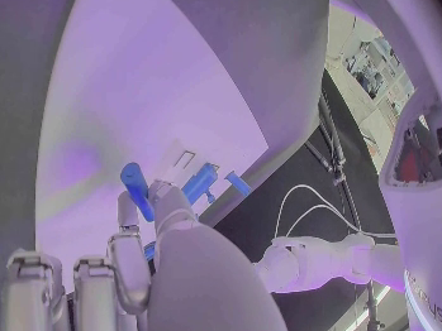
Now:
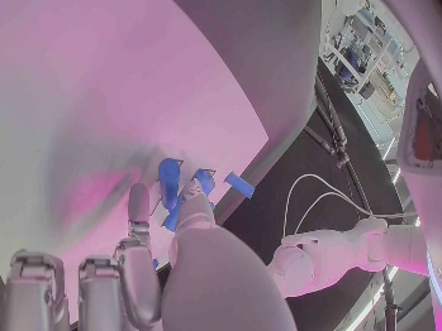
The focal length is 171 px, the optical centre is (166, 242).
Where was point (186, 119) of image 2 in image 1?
[201, 122]
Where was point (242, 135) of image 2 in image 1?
[244, 141]
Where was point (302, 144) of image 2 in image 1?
[301, 157]
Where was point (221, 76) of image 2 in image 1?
[231, 93]
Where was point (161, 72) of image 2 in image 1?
[189, 87]
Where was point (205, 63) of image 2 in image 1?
[221, 84]
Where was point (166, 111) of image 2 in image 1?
[188, 115]
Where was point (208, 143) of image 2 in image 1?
[215, 143]
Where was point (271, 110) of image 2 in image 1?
[272, 123]
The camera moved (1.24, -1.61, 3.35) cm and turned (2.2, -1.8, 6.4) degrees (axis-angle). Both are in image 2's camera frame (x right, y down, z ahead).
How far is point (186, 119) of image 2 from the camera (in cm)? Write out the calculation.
Same point in image 1: (201, 122)
Lens distortion: too large to triangulate
Depth by eye: about 10.8 cm
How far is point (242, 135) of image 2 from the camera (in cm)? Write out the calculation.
Same point in image 1: (244, 141)
Lens distortion: too large to triangulate
Depth by eye: about 18.6 cm
